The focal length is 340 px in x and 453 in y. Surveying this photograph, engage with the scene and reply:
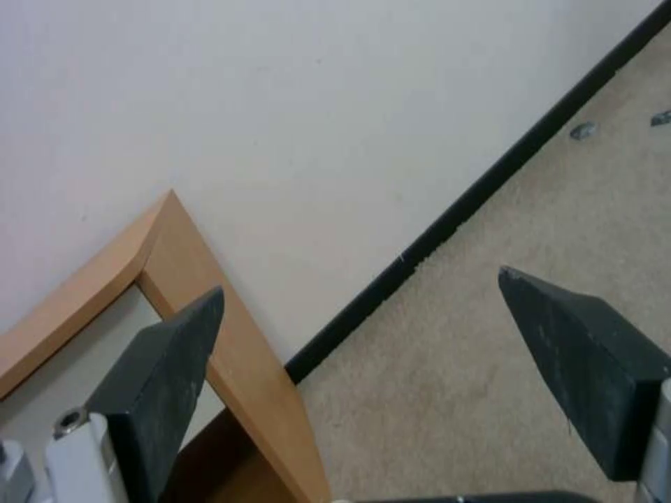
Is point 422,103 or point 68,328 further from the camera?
point 422,103

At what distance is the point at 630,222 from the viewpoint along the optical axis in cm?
67.3

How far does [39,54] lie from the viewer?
0.559m

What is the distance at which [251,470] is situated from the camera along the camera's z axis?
0.651 m

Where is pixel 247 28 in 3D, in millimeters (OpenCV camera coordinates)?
(-170, -326, 659)

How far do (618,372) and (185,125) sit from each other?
2.325ft

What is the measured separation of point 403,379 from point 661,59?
1.049 metres

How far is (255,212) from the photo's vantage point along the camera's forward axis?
737mm

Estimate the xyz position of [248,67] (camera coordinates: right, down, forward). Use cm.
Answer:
(-17.0, -27.6, 67.4)

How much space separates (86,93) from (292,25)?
387 mm

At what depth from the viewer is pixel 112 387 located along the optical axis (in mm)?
80

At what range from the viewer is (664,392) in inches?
2.71

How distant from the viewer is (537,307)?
0.105 metres

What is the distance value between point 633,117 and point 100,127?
1.233m

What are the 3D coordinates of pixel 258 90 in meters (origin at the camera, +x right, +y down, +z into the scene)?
(-0.153, -0.246, 0.689)

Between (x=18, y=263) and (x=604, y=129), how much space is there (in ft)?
4.430

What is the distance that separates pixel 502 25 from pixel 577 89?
1.109ft

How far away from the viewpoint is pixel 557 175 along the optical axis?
34.77 inches

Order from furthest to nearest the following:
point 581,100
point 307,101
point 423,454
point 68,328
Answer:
point 581,100 > point 307,101 > point 423,454 > point 68,328

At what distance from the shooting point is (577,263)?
0.677m

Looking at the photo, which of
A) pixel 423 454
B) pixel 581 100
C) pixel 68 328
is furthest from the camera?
pixel 581 100

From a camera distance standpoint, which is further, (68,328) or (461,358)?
(461,358)

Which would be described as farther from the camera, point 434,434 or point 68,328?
point 434,434
